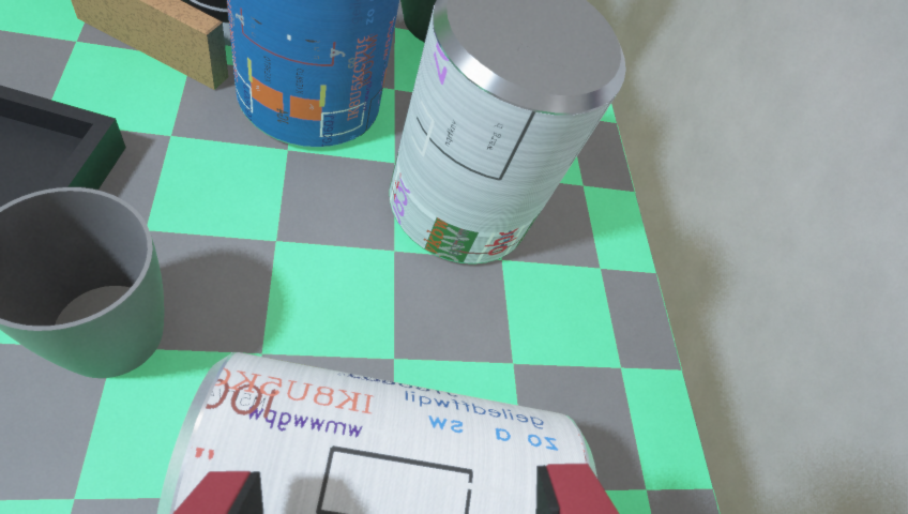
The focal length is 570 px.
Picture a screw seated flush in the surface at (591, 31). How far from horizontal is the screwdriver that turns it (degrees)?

90

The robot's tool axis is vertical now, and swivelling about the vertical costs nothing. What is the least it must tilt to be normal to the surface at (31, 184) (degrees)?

0

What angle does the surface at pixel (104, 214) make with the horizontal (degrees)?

87

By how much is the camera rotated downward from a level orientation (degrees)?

56

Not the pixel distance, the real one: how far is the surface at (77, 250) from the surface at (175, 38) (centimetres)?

12.5

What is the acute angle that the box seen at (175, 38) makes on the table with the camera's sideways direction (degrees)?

24

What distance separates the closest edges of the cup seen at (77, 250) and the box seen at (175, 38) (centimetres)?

11.2

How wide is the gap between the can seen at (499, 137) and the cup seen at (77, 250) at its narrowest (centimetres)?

10.2

